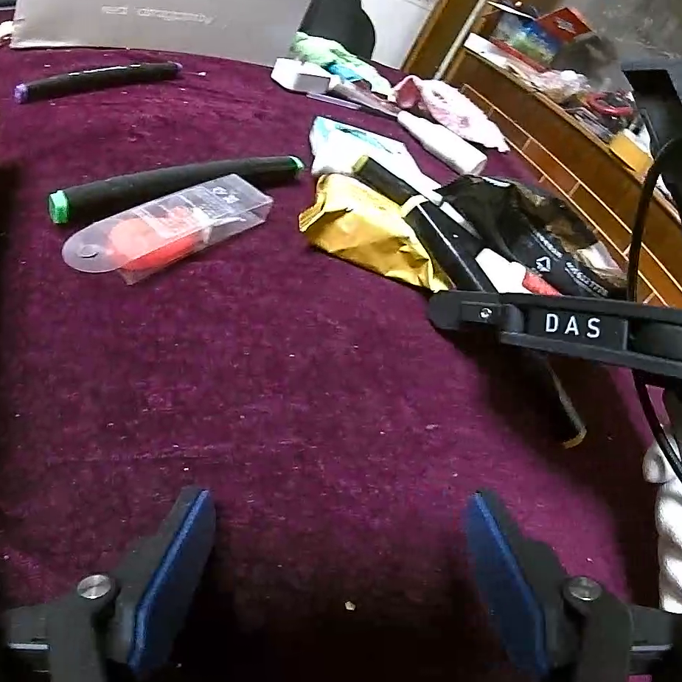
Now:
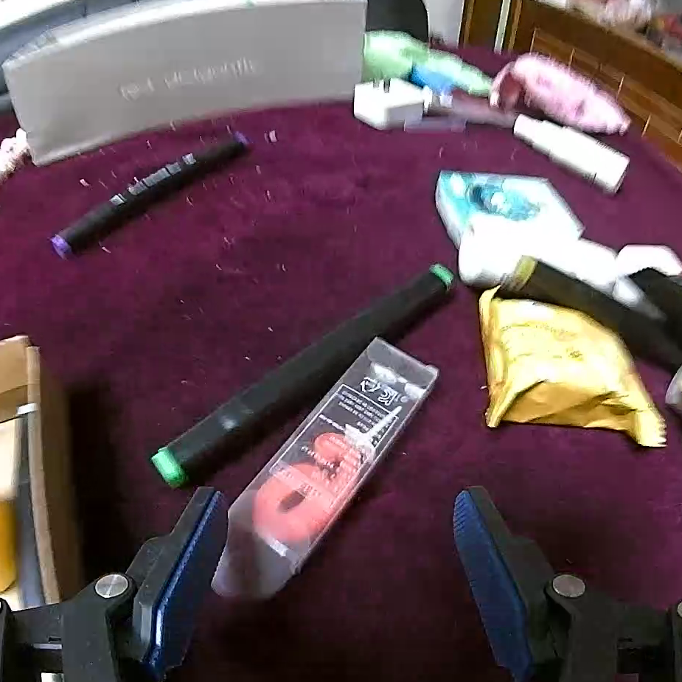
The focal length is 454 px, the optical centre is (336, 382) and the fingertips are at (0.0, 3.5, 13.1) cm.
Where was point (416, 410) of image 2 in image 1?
[252, 226]
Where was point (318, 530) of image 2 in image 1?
[156, 249]
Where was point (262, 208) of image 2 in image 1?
[176, 107]
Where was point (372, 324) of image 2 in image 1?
[233, 167]
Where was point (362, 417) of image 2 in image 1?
[207, 203]
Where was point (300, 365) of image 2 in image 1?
[174, 170]
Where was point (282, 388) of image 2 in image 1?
[157, 179]
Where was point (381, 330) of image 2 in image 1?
[239, 172]
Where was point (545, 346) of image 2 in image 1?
[359, 197]
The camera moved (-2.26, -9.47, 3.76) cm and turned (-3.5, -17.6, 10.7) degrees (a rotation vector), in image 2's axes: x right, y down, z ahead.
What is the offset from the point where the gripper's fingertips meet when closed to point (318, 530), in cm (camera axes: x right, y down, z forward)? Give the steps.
Match in image 1: (156, 249)
Lens distortion: large, but it has little effect on this depth
Corrected for the turn = (156, 249) rotated by (3.5, 17.6, -10.7) degrees = (279, 251)
Shift in y = 251 - 530 = -279 px
Pixels from centre = 251 - 382 = -131 px
Depth = (focal length * move down - pixels from centre * move ahead) / shift = (454 * (-9.47) - (-131) * 3.76) / (-279) = (-4299.38 - (-492.56)) / (-279) = -3806.82 / (-279) = 13.6 cm
Right of the camera: about -0.6 cm
Down from the camera: about 4.7 cm
Offset = (right, down, depth) - fingertips = (-0.6, 4.7, 13.6) - (0.0, 3.5, 13.1) = (-0.6, 1.2, 0.5) cm
Between the fingers? maybe
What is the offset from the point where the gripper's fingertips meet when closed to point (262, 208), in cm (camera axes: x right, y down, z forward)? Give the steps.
Match in image 1: (176, 107)
Lens distortion: too large to triangulate
Depth: about 23.7 cm
Right of the camera: about -4.1 cm
Down from the camera: about -9.7 cm
Offset = (right, down, depth) - fingertips = (-4.1, -9.7, 23.7) - (0.0, 3.5, 13.1) = (-4.1, -13.2, 10.6) cm
Between the fingers? no
